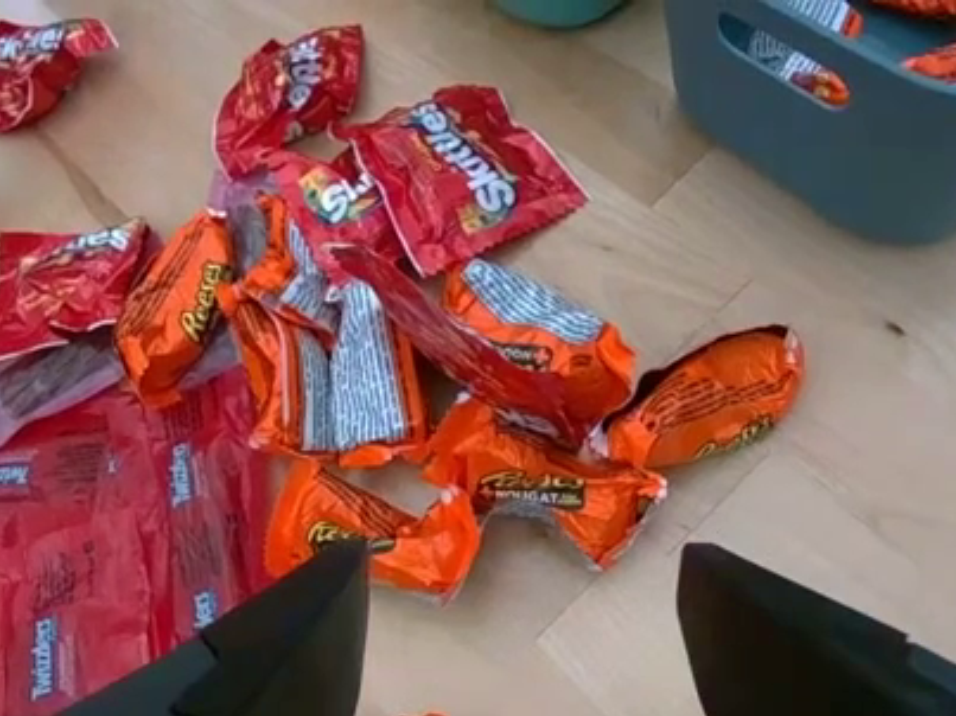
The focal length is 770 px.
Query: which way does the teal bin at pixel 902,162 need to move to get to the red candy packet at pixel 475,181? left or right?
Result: Left
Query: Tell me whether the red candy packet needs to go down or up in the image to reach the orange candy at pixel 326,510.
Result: Down
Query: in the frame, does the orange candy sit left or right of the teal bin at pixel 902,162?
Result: Left
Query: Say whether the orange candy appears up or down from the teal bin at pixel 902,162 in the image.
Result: Down
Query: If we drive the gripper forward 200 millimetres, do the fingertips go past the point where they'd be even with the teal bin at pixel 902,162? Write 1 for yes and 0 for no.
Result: 1
